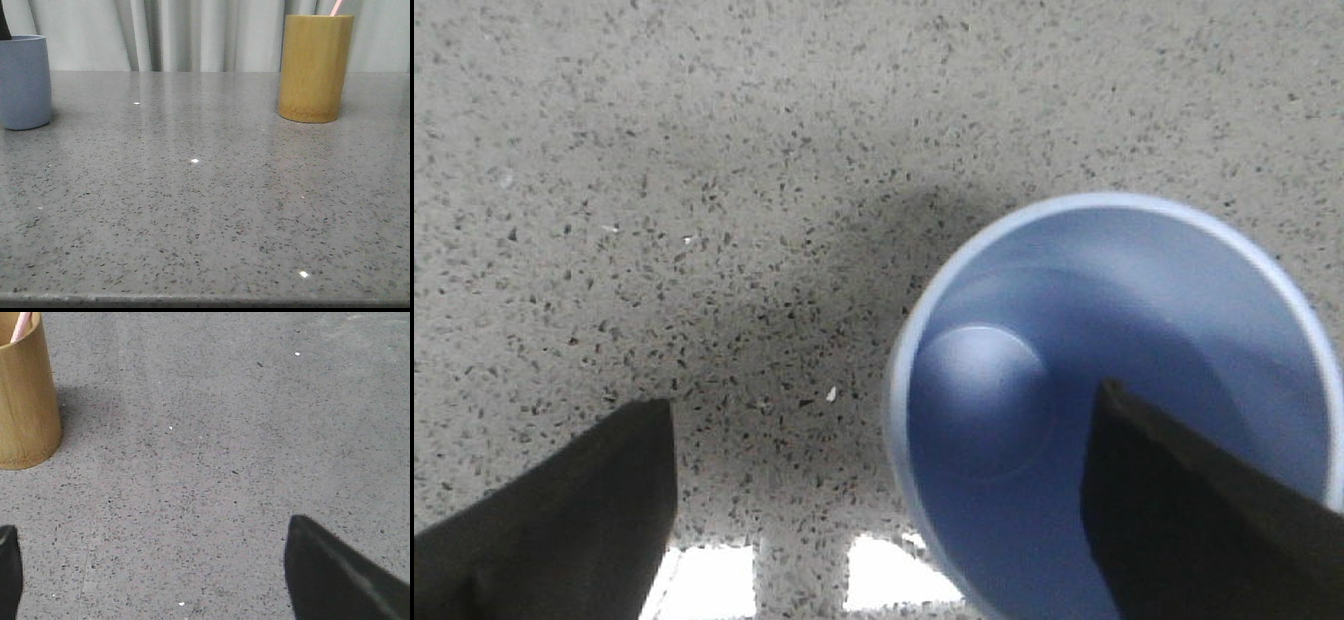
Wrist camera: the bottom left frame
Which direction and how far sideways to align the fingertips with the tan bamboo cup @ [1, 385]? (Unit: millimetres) 114 left
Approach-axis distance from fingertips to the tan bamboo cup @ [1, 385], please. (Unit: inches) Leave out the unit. 8.7
